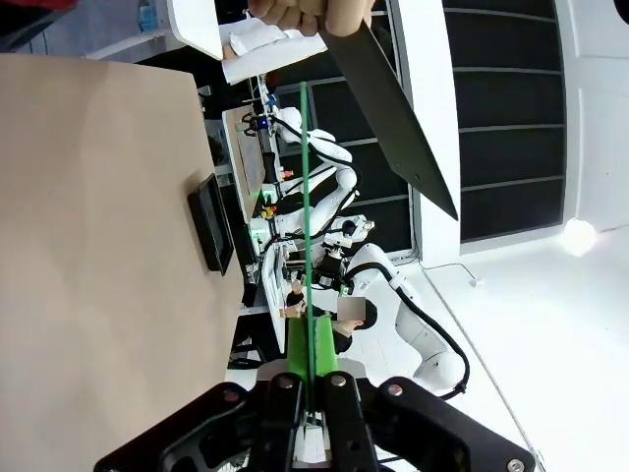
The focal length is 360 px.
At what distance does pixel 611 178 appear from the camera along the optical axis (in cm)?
395.5

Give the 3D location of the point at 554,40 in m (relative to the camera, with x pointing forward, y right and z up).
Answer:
(4.045, 3.823, 3.182)

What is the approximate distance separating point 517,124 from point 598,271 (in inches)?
101.14

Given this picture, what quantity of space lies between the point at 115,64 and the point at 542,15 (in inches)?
238.95

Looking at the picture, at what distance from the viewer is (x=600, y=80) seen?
3575 millimetres

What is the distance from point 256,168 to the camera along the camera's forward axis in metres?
2.429

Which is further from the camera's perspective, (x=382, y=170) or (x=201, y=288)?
(x=382, y=170)

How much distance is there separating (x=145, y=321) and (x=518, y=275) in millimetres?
5195

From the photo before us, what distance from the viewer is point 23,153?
0.215 m

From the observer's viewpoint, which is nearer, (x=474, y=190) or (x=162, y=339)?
(x=162, y=339)

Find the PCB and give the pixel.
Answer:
(306, 198)

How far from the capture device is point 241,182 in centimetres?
185.4

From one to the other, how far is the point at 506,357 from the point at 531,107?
3791 mm

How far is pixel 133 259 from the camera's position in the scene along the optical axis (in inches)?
15.73

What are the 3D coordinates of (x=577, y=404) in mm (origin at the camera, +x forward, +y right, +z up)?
(2415, 2470, -1526)

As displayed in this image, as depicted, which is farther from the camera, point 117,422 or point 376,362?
point 376,362

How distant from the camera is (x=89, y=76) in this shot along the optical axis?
32.0 centimetres

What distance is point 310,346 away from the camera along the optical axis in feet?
0.408
